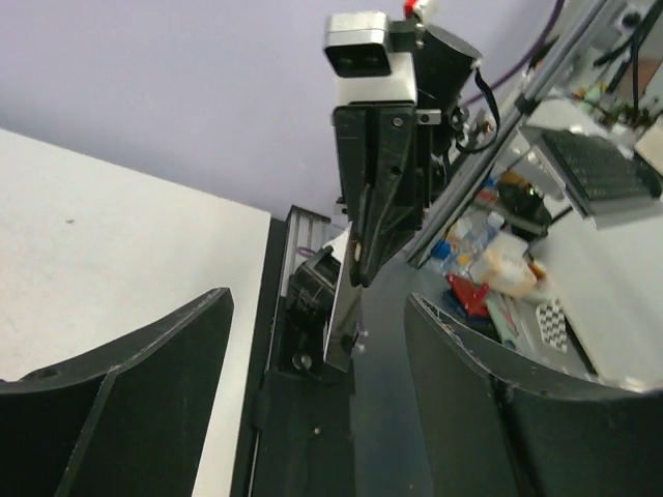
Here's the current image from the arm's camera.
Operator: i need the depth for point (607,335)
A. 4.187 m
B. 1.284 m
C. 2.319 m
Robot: C
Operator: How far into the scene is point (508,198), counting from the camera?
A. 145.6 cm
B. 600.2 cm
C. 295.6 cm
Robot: A
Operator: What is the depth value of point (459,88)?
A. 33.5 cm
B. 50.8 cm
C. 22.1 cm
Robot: A
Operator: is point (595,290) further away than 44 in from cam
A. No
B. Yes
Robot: B
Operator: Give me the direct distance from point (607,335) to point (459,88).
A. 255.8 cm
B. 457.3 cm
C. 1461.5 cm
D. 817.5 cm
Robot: A
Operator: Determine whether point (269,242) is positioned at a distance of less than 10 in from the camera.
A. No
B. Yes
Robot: A
